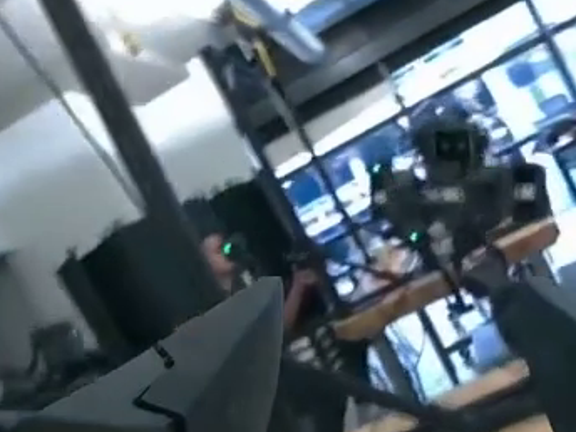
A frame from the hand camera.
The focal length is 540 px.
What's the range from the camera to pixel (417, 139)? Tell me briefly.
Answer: 60.0 centimetres from the camera.
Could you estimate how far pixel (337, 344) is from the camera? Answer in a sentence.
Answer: That's 169.8 centimetres.
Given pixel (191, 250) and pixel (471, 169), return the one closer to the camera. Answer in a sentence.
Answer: That's pixel (471, 169).
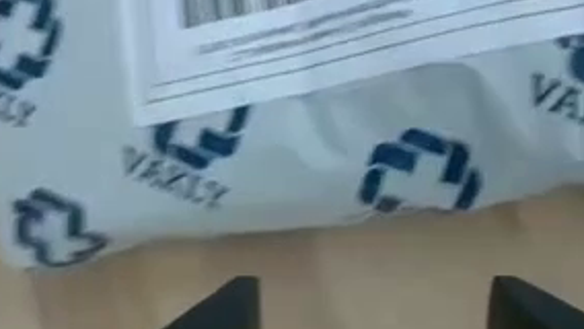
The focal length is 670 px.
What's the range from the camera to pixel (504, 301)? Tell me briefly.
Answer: 9.9 centimetres from the camera.
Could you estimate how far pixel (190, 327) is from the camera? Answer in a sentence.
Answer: That's 8.3 centimetres.
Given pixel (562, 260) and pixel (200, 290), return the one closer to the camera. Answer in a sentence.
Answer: That's pixel (562, 260).
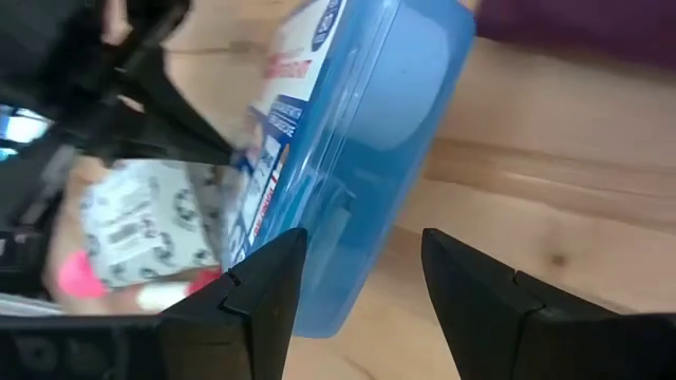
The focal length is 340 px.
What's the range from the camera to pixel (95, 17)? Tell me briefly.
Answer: 16.1 centimetres from the camera.
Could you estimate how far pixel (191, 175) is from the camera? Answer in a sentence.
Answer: That's 26.3 centimetres.
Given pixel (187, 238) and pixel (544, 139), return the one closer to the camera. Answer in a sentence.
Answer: That's pixel (544, 139).
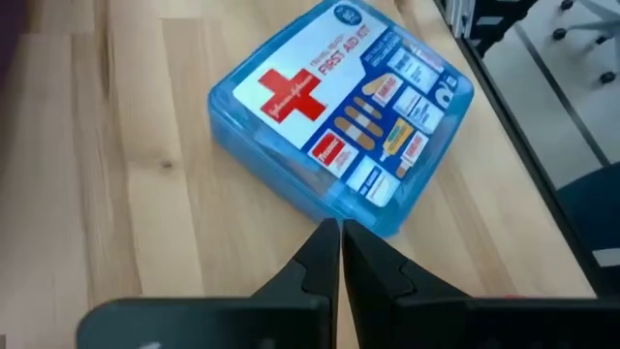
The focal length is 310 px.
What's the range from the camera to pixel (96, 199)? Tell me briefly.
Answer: 20.9 centimetres from the camera.
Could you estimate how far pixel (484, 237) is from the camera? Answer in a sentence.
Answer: That's 26.5 centimetres.
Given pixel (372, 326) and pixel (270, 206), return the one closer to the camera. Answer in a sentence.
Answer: That's pixel (372, 326).
